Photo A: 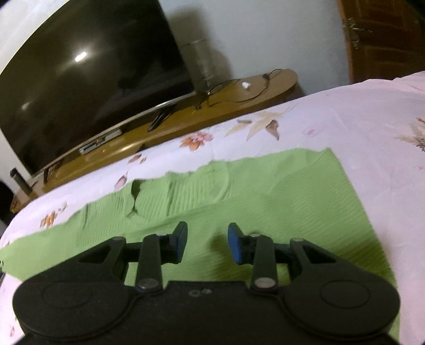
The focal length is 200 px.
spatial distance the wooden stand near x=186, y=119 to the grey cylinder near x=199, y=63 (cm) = 31.4
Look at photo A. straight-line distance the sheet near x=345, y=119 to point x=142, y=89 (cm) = 75.8
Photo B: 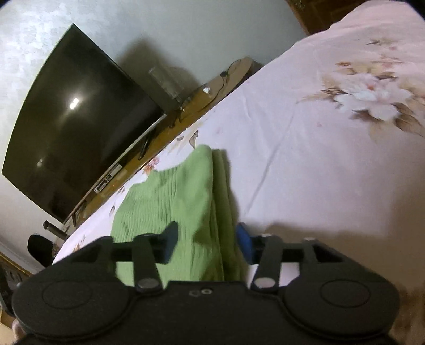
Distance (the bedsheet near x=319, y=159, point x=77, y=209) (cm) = 144.8
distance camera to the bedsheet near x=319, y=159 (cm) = 19.3
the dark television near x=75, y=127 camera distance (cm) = 84.6
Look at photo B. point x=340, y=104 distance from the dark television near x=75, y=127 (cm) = 109.6
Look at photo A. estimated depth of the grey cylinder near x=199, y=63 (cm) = 80.7
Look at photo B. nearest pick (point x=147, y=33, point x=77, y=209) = point x=147, y=33
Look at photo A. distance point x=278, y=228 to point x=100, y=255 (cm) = 16.2
